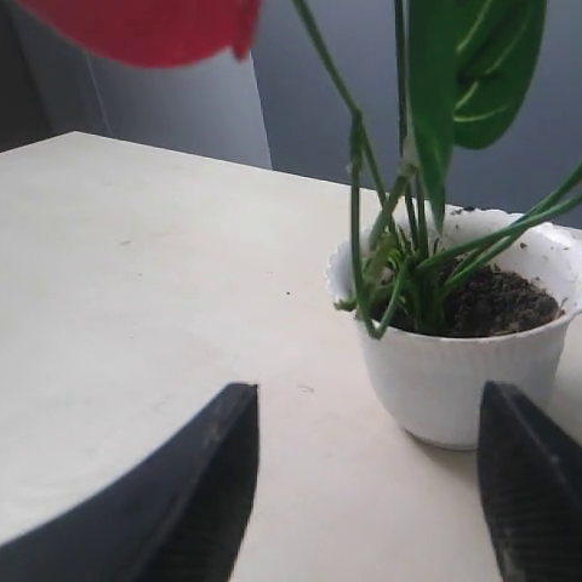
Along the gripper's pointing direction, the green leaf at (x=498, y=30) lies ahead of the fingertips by 5.3 cm.
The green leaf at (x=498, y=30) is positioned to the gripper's right.
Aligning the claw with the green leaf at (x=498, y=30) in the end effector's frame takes 3.1 cm right and 7.4 cm up.
